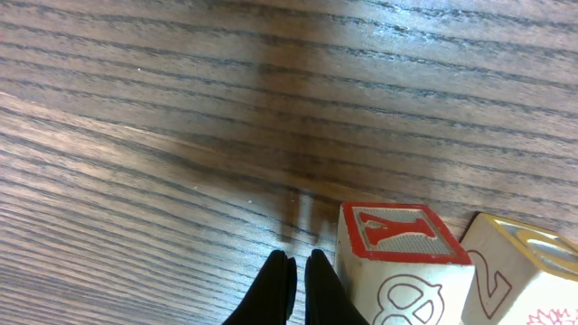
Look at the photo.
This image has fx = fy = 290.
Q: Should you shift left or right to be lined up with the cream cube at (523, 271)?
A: right
